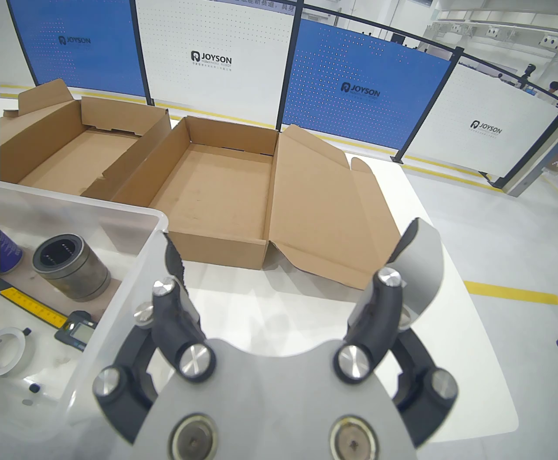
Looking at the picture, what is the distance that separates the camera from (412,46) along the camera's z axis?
181.6 cm

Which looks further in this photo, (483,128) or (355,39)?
(483,128)

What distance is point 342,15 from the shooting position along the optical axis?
5.585ft

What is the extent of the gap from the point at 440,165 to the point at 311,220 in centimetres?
293.2

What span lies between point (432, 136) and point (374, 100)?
788 millimetres

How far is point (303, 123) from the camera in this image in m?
2.327

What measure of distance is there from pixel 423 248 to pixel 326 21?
247.9 centimetres

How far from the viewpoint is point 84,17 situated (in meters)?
1.717

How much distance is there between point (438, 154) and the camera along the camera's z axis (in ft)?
7.723

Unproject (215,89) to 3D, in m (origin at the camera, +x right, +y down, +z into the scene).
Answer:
(-0.656, -1.395, 2.163)

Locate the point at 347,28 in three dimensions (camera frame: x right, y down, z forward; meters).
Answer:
(0.611, -1.691, 1.743)

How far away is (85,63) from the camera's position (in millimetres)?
2043

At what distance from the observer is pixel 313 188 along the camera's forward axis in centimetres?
38.5

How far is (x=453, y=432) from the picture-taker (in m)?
0.207

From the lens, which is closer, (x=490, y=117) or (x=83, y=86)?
(x=490, y=117)

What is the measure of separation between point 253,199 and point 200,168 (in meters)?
0.141

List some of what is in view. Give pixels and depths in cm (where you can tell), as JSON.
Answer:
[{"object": "steel bushing", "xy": [71, 265], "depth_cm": 19.9}, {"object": "white ring", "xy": [13, 350]}, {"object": "digital caliper", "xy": [76, 330], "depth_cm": 20.5}]

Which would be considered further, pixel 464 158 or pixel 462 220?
pixel 464 158
